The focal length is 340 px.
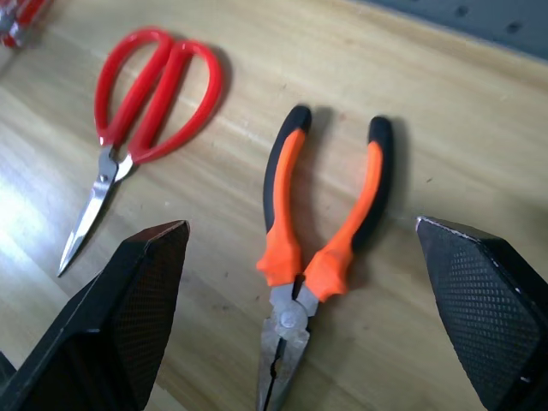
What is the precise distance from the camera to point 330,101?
0.18 meters

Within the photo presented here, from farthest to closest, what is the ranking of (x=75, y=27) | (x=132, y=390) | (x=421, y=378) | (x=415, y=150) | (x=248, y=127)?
(x=75, y=27), (x=248, y=127), (x=415, y=150), (x=421, y=378), (x=132, y=390)

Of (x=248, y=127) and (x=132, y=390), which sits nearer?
(x=132, y=390)

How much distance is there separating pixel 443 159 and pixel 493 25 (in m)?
0.07

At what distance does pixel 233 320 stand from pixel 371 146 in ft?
0.36

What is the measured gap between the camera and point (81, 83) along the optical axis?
235mm

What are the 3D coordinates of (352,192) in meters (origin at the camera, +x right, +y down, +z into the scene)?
(0.041, -0.006, 0.168)

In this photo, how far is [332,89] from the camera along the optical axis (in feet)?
0.61

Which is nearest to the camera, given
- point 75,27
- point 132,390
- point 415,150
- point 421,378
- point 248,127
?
point 132,390

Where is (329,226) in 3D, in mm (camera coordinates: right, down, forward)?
(29, 11, 167)

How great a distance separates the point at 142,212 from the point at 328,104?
123 millimetres

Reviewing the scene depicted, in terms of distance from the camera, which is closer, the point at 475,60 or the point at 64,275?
the point at 475,60

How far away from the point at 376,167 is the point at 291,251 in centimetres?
5.6

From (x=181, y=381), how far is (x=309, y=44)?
197mm

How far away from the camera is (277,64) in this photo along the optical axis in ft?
0.65

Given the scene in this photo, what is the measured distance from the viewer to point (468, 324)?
7.5 centimetres

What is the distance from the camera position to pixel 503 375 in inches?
2.56

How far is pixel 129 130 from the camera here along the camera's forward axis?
0.707ft

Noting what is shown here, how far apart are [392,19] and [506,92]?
71 millimetres

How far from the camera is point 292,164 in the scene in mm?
173

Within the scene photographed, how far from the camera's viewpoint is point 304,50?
0.20 meters

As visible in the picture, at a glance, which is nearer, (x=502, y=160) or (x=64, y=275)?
(x=502, y=160)

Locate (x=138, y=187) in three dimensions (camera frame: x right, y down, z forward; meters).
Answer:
(-0.080, -0.011, 0.203)
